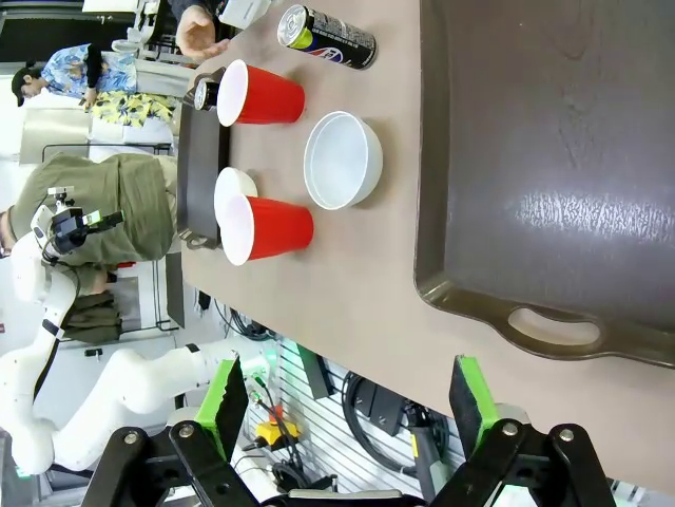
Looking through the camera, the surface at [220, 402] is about 10.9 cm away.
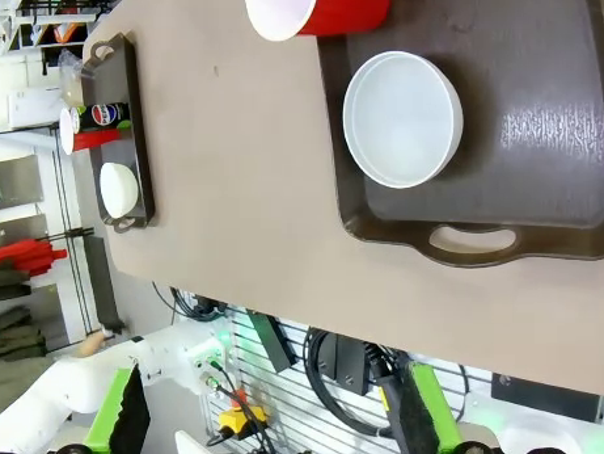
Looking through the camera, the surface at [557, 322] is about 36.1 cm away.
